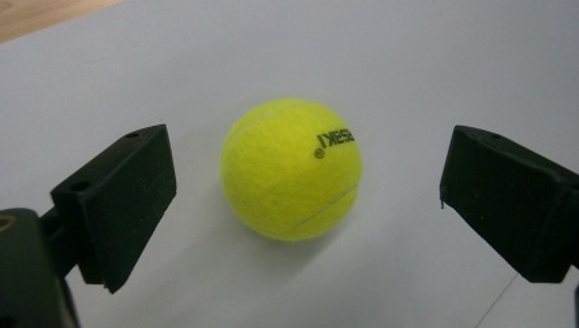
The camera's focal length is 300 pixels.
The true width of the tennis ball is 6 centimeters.
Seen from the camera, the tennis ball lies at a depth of 11 centimeters.
